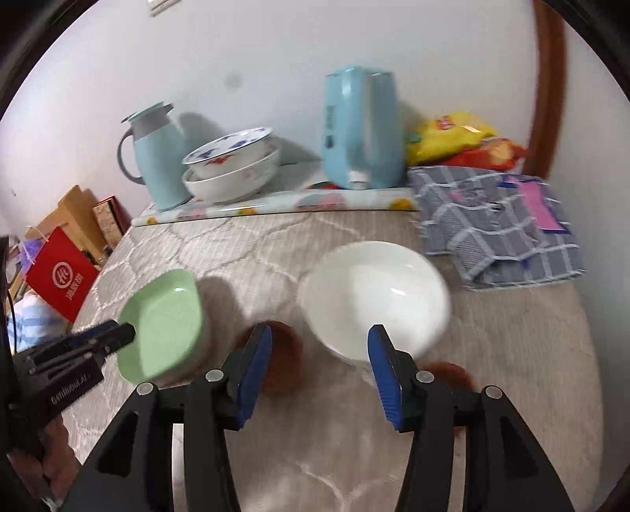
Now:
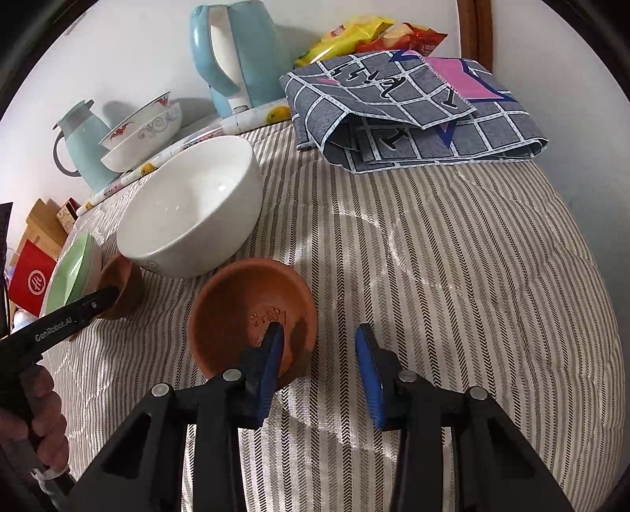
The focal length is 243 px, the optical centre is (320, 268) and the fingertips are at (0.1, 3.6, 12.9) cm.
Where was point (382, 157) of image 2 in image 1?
[488, 279]
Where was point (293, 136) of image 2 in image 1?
[414, 233]
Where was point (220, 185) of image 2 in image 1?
[392, 287]
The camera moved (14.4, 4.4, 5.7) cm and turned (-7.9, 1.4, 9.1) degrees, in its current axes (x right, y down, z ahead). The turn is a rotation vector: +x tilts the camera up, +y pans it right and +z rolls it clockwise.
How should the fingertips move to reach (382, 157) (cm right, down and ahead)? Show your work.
In image 1: (488, 279)
Lens distortion: too large to triangulate
Depth by eye ≈ 18.7 cm
Right of the camera ≈ 5.3 cm
Down from the camera ≈ -9.5 cm
Offset = (right, down, depth) - fingertips = (5.3, -9.5, 18.7) - (0.1, 3.6, 12.9) = (5.2, -13.1, 5.8) cm
Between the fingers? no
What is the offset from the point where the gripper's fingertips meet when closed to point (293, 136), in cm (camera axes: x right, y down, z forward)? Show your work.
In image 1: (414, 233)
Lens distortion: too large to triangulate
Depth by eye ≈ 25.4 cm
Right of the camera ≈ -3.1 cm
Down from the camera ≈ -15.4 cm
Offset = (right, down, depth) - fingertips = (-3.1, -15.4, 25.4) - (0.1, 3.6, 12.9) = (-3.2, -19.0, 12.5) cm
Between the fingers? no
